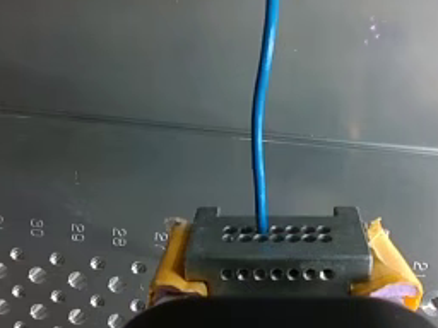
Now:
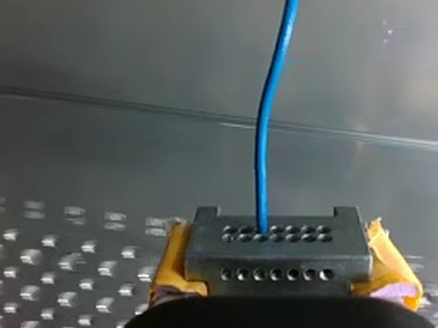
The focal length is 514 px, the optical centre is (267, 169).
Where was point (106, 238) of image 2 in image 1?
hidden
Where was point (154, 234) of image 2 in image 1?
hidden
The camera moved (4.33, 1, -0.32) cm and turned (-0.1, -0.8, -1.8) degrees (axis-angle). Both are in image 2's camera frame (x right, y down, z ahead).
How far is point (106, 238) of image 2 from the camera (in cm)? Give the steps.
In image 1: hidden, so can't triangulate
Depth by eye ≈ 24.7 cm
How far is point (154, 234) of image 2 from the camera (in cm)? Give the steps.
In image 1: hidden, so can't triangulate
Depth by eye ≈ 24.4 cm
